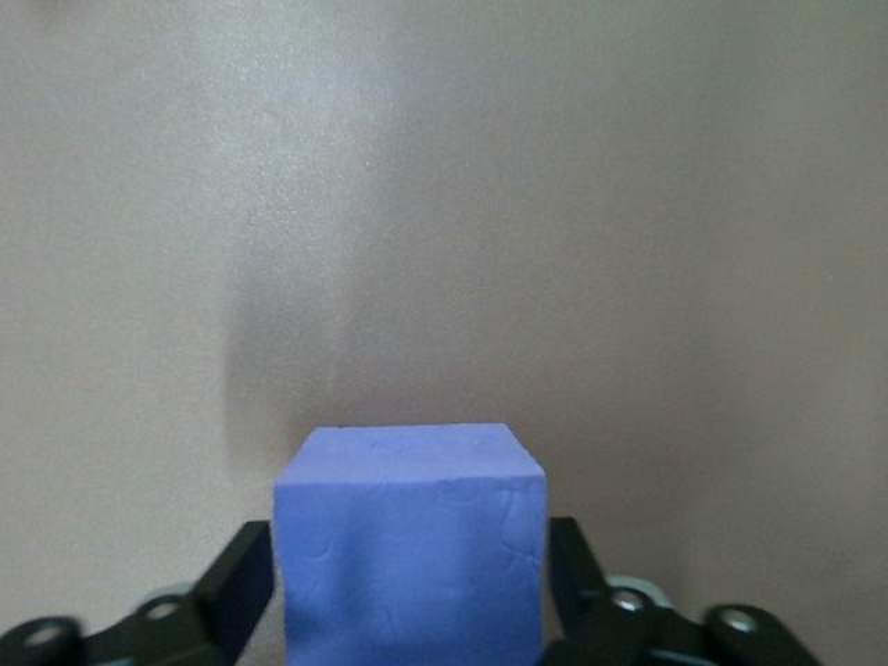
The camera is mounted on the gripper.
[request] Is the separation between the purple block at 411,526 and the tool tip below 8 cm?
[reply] Yes.
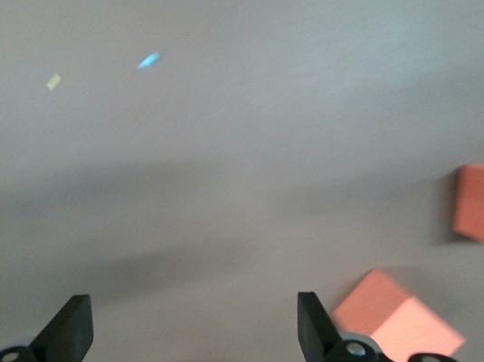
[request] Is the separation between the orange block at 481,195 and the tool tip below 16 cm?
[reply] No.
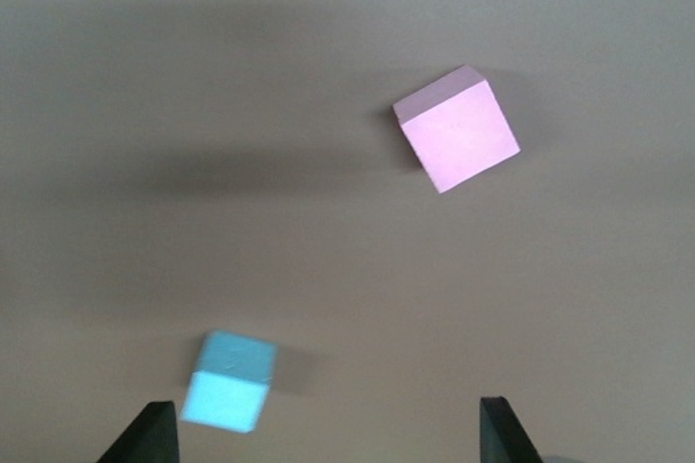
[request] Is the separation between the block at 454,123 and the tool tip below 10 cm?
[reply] No.
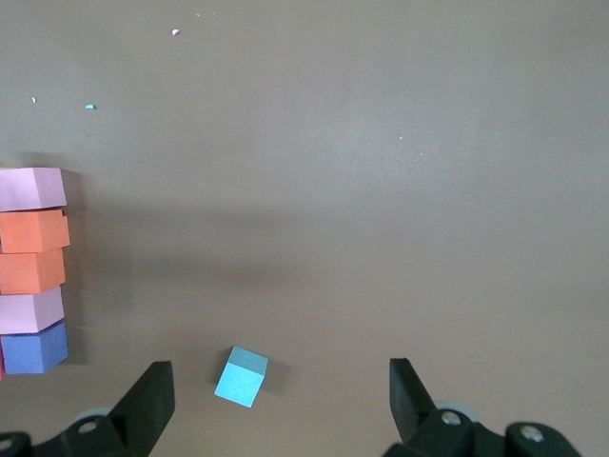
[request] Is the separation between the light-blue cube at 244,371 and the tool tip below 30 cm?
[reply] No.
